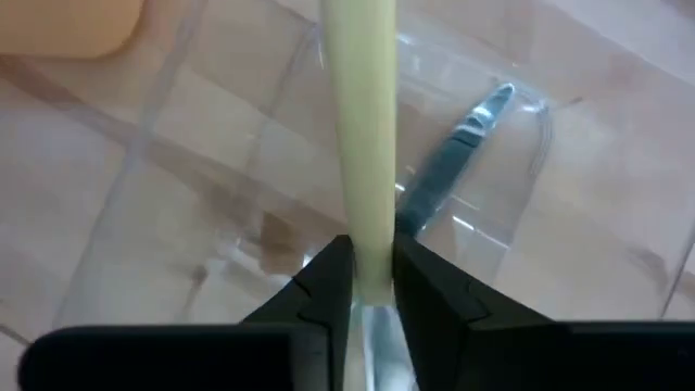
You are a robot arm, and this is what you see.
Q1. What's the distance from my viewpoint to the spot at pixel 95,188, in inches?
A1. about 8 inches

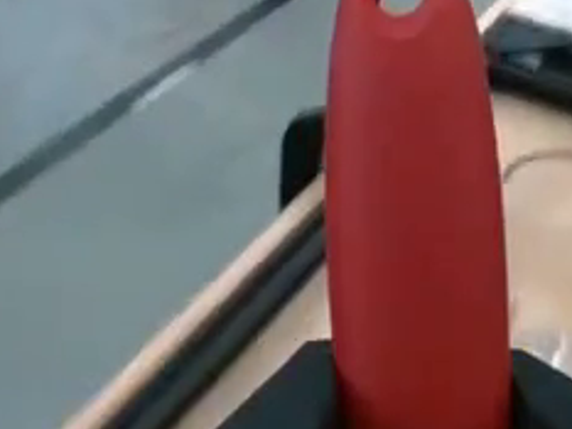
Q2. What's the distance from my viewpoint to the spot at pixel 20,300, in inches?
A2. about 65 inches

